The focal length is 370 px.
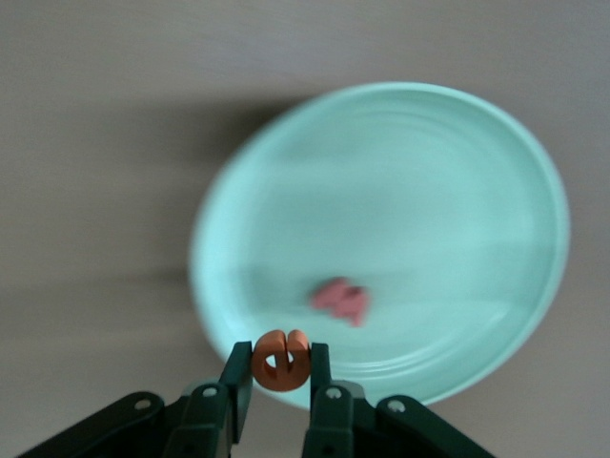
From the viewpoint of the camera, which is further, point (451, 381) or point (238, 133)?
point (451, 381)

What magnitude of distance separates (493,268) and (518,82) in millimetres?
105

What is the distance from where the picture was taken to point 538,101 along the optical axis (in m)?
0.20

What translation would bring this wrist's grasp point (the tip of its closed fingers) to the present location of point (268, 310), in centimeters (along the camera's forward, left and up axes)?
(6.0, 1.3, 1.1)

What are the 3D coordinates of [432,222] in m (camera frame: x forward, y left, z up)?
(0.213, -0.072, 0.004)

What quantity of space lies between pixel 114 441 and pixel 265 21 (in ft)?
0.57

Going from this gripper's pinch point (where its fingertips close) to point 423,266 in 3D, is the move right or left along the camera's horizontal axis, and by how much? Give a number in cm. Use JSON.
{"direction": "right", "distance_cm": 8.1}

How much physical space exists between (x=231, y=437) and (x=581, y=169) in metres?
0.23

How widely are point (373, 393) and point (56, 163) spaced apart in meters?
0.23

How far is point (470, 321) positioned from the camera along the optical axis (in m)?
0.23

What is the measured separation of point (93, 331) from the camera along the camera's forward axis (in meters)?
0.23

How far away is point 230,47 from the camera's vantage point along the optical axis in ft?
0.58

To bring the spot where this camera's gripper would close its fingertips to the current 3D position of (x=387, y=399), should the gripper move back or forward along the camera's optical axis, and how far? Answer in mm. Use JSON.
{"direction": "back", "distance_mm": 51}

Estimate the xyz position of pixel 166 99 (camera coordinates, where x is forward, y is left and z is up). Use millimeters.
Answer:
(184, 71, 65)

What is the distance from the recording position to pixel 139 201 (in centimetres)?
20.2

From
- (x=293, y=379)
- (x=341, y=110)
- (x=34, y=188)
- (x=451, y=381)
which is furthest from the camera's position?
(x=451, y=381)

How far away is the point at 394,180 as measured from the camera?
20.3 cm

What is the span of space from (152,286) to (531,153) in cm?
22.1

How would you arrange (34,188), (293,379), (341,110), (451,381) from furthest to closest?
(451,381) > (34,188) > (341,110) > (293,379)

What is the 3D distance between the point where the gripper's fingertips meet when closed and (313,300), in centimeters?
6.3

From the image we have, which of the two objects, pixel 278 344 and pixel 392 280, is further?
pixel 392 280

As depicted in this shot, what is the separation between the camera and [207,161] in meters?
0.20

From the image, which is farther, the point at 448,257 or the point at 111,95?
the point at 448,257

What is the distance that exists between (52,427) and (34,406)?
21mm

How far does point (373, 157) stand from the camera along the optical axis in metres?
0.20

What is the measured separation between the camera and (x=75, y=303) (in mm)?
223

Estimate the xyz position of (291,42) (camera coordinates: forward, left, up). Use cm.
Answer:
(17.8, 0.8, 9.1)
